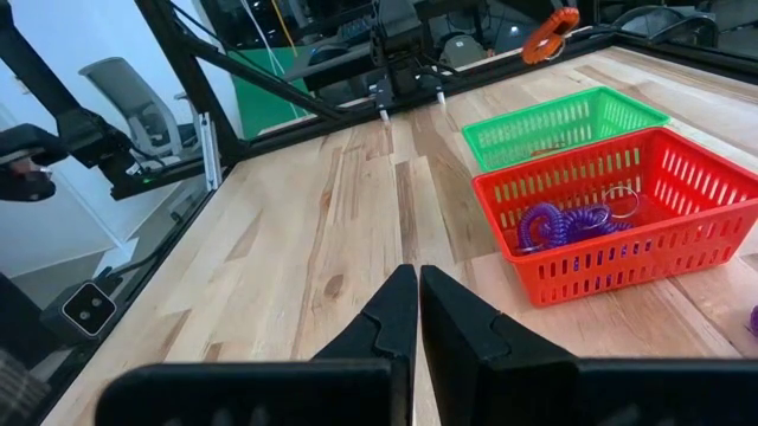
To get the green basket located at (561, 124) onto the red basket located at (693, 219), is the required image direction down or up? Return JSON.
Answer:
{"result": "down"}
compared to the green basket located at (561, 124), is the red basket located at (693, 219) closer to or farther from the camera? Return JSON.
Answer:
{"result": "closer"}
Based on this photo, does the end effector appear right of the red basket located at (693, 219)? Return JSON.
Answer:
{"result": false}
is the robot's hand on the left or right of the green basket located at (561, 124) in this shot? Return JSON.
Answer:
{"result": "left"}
